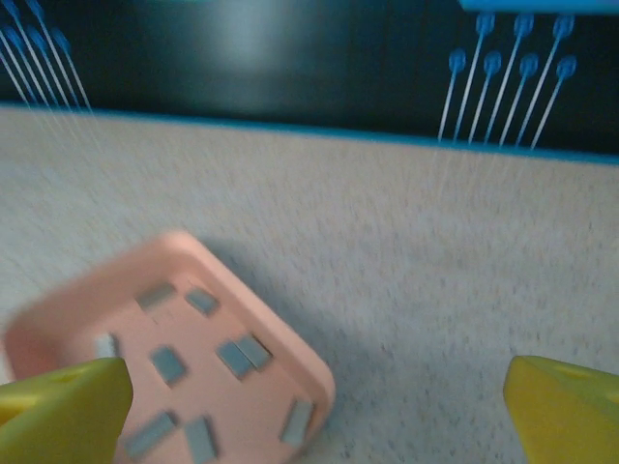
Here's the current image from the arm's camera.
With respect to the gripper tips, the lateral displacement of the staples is 0.097 meters to the left.
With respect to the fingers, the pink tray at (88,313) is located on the left.
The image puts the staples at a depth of 0.252 meters.
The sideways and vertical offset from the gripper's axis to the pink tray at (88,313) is 0.161 meters to the left and 0.097 meters down.
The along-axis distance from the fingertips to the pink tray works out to 0.148 meters.
